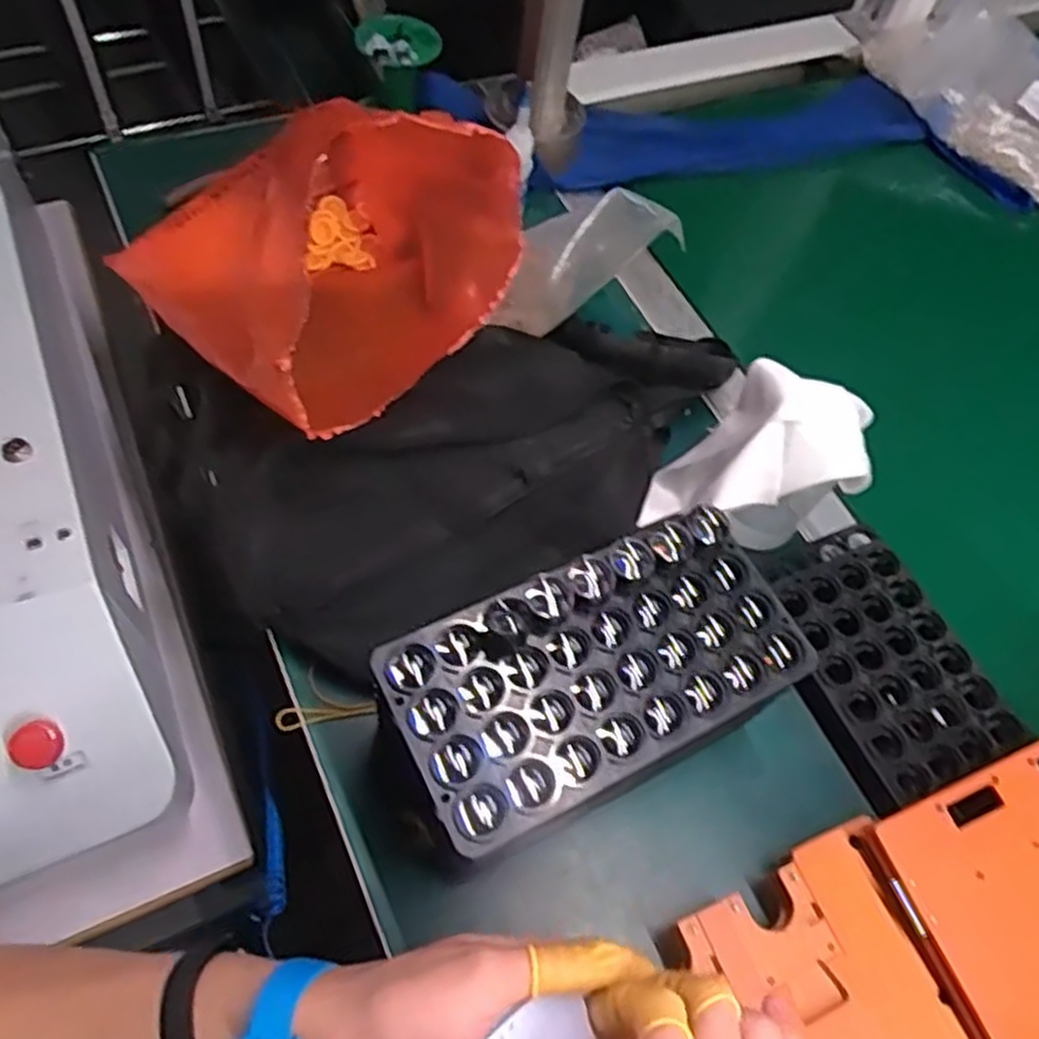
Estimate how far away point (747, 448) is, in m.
0.448
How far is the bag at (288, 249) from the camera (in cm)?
52.2
